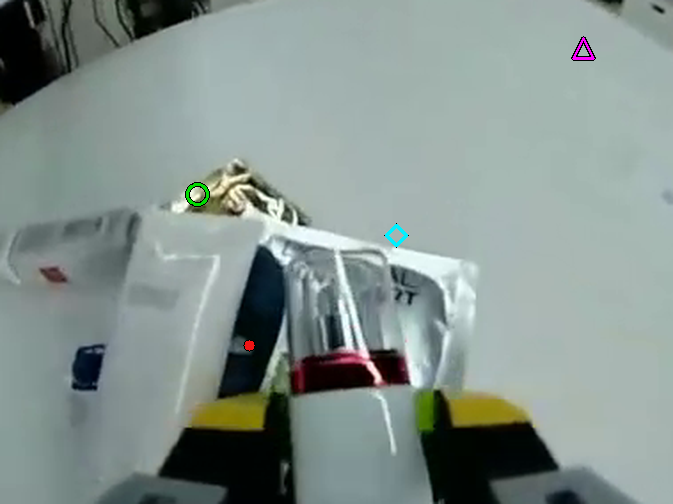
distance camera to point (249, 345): 5.8 inches
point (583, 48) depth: 13.3 inches
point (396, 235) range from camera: 7.2 inches
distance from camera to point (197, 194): 7.7 inches
